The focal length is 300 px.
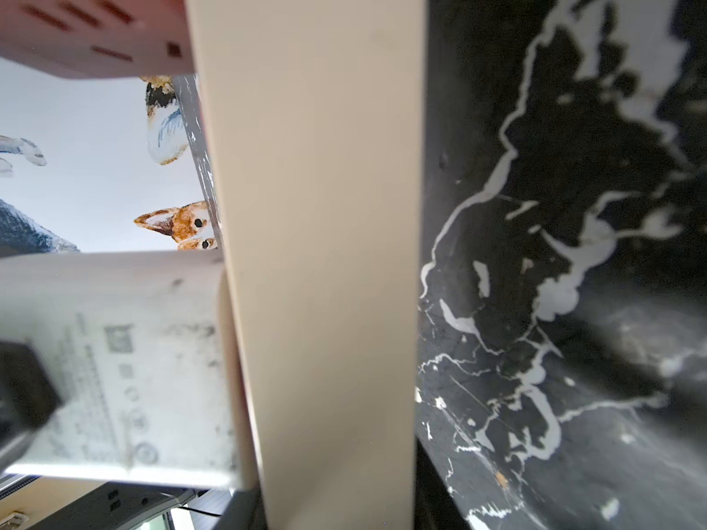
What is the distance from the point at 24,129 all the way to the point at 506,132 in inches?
19.97

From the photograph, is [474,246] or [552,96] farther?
[474,246]

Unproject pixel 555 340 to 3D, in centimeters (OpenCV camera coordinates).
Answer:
(5.3, 1.9, 8.0)

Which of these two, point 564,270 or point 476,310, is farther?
point 476,310

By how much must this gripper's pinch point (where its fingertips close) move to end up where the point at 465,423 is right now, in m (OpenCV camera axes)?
(0.048, 0.009, 0.029)

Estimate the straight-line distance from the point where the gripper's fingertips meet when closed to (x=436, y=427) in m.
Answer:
0.067

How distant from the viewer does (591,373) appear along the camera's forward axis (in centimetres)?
7.5

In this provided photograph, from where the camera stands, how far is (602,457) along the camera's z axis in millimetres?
81

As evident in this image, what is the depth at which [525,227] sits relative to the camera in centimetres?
7.5

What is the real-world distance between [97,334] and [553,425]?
0.401 ft

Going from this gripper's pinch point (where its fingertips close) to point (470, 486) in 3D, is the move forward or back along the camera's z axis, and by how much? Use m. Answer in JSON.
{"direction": "forward", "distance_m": 0.042}

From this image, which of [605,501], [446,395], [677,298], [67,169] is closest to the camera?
[677,298]

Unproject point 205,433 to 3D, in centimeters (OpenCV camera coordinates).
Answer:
(-3.3, 3.5, 6.5)

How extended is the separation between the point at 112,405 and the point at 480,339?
0.104 metres

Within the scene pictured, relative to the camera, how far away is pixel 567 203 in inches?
2.62

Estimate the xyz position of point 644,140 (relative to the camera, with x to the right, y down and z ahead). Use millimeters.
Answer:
(51, -20, 54)

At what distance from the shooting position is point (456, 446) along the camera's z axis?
13.5cm

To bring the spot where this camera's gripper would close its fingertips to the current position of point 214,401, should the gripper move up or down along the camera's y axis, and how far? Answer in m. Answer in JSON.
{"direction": "up", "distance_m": 0.024}

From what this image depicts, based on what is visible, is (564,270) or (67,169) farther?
(67,169)

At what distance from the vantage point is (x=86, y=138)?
1.225 feet

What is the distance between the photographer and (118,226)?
454 millimetres

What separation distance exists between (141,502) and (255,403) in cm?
3.7

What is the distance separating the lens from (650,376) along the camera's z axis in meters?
0.066

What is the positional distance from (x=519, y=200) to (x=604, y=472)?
7.4 centimetres

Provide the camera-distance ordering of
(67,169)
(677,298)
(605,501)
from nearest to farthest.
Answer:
(677,298) < (605,501) < (67,169)

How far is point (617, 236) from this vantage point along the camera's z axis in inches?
2.43

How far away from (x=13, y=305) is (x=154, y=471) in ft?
0.154
